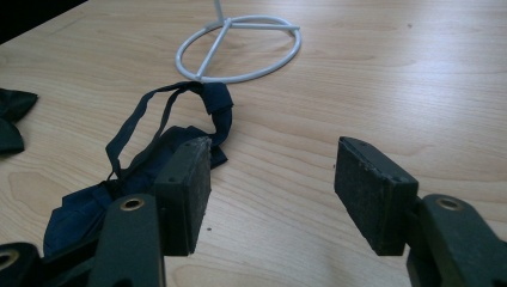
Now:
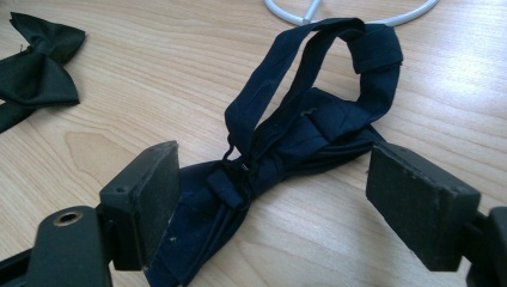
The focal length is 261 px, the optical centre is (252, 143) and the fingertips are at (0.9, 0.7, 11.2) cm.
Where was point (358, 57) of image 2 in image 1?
[206, 104]
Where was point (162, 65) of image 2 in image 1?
[92, 117]
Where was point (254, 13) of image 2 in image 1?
[167, 73]
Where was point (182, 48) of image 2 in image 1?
[109, 103]
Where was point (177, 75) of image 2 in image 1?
[101, 124]
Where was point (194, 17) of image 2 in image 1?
[123, 78]
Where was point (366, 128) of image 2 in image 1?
[215, 151]
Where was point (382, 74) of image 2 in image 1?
[222, 114]
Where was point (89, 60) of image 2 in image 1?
[37, 116]
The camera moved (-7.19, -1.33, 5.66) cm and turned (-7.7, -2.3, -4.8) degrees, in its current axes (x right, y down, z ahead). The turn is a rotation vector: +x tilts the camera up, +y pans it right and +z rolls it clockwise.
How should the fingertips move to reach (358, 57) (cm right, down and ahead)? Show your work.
Match in image 1: (206, 104)
Lens distortion: small
Without the rotation = (206, 104) rotated by (7.7, 2.3, 4.8) degrees = (220, 64)
Disparity in x = 220 - 358 = -138 px
Pixels from centre = 220 - 252 = -32 px
Depth = (focal length * move right - pixels from centre * move ahead) / disparity = (261 * (-7.19) - (-32) * 5.66) / (-138) = (-1876.59 - (-181.12)) / (-138) = -1695.47 / (-138) = 12.3 cm
Right of the camera = (x - centre x) * depth / focal length = (358 - 252) * 12.3 / 261 = 5.0 cm
Down from the camera = (y - centre y) * depth / focal length = (57 - 143) * 12.3 / 261 = -4.1 cm
From the fingertips = (right, down, depth) - fingertips = (5.0, -4.1, 12.3) - (0.9, 0.7, 11.2) = (4.1, -4.8, 1.1) cm
If I closed now, would that point be between the fingertips? no
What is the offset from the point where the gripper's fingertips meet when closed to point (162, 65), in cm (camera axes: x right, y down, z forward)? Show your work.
Match in image 1: (92, 117)
Lens distortion: small
Without the rotation = (92, 117) rotated by (7.7, 2.3, 4.8) degrees = (106, 69)
Disparity in x = 106 - 162 = -56 px
Pixels from centre = 106 - 252 = -146 px
Depth = (focal length * move right - pixels from centre * move ahead) / disparity = (261 * (-7.19) - (-146) * 5.66) / (-56) = (-1876.59 - (-826.36)) / (-56) = -1050.23 / (-56) = 18.8 cm
Right of the camera = (x - centre x) * depth / focal length = (162 - 252) * 18.8 / 261 = -6.5 cm
Down from the camera = (y - centre y) * depth / focal length = (65 - 143) * 18.8 / 261 = -5.6 cm
From the fingertips = (right, down, depth) - fingertips = (-6.5, -5.6, 18.8) - (0.9, 0.7, 11.2) = (-7.4, -6.3, 7.6) cm
If I closed now, would that point be between the fingertips? no
